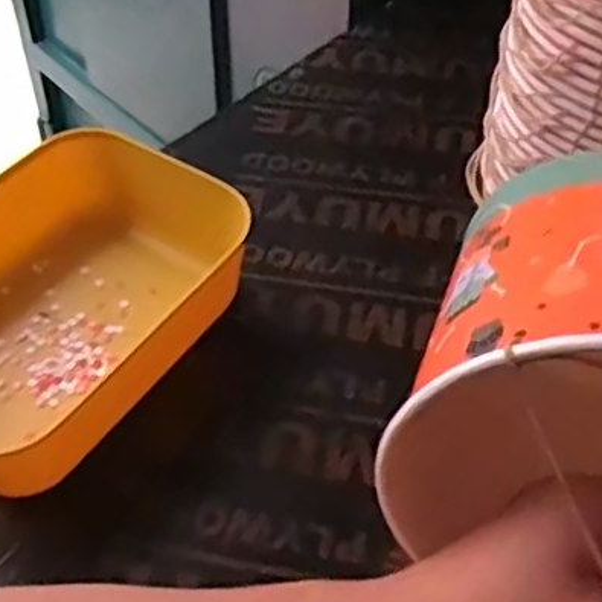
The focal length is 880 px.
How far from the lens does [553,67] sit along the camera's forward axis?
43.8 cm

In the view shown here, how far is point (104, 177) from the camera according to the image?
0.51 m

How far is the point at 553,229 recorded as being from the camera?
0.34 metres

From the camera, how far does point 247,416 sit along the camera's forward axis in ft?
1.44

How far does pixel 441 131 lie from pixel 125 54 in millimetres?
642

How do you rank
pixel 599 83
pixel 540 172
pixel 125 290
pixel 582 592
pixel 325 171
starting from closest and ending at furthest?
pixel 582 592, pixel 540 172, pixel 599 83, pixel 125 290, pixel 325 171

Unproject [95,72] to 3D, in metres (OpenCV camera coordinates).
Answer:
(-0.288, -0.320, 1.188)

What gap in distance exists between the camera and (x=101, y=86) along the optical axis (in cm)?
118.9

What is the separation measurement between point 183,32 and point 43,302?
0.57m

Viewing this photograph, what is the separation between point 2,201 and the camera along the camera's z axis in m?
0.47

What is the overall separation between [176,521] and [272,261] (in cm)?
16.4

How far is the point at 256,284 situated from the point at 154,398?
0.09 meters

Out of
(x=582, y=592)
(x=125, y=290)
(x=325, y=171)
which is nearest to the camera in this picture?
(x=582, y=592)

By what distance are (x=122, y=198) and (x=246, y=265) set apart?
0.285 feet

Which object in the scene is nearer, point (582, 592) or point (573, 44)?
point (582, 592)

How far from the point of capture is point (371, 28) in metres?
0.68

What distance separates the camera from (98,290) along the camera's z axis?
1.601 feet

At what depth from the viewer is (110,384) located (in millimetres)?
386

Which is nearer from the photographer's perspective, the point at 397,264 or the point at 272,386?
the point at 272,386

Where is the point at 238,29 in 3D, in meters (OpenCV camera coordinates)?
(-0.064, -0.278, 0.875)

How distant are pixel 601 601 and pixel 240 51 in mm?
702

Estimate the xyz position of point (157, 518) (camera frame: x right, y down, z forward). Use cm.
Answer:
(-6.5, 9.6, 40.2)

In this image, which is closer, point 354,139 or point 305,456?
point 305,456
